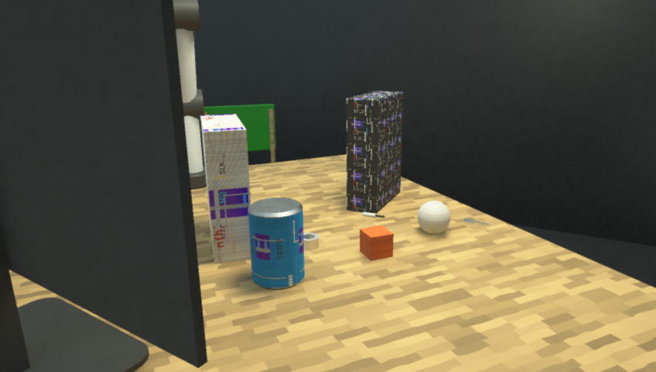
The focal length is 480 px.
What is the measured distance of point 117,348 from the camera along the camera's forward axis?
0.510m

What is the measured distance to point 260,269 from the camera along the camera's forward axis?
0.642 meters

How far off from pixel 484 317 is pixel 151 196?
1.437ft

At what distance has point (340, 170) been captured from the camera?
1.251 m

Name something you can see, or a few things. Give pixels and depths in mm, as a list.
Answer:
- cube (376,242): 726 mm
- can (276,242): 624 mm
- nut (311,241): 768 mm
- ball (433,217): 802 mm

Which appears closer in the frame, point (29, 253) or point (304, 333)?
point (29, 253)

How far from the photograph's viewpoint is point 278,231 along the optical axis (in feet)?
2.035

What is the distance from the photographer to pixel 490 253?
75.4cm

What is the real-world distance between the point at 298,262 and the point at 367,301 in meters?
0.107

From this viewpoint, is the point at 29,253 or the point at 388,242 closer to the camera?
the point at 29,253

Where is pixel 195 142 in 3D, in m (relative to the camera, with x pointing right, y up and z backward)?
(-0.303, 0.100, -1.093)

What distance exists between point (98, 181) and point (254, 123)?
2562 mm

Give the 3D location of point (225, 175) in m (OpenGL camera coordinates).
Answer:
(-0.148, 0.015, -0.693)

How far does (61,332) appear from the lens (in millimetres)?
539

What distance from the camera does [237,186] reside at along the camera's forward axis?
703mm

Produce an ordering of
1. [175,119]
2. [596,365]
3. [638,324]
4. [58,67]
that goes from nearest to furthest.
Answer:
[175,119], [58,67], [596,365], [638,324]

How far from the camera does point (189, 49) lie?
0.986 meters

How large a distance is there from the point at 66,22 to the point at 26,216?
0.614 ft
